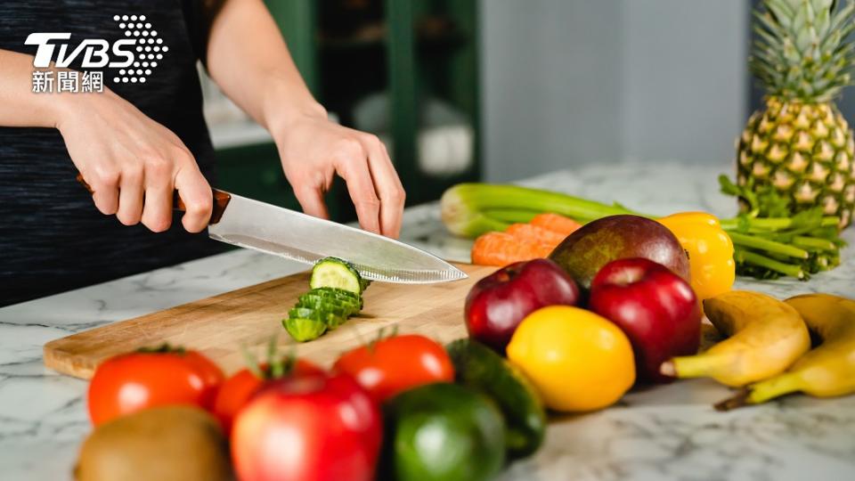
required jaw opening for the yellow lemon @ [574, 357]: 6.3 cm
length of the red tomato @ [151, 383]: 7.8 cm
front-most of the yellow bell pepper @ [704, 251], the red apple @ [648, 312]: The red apple
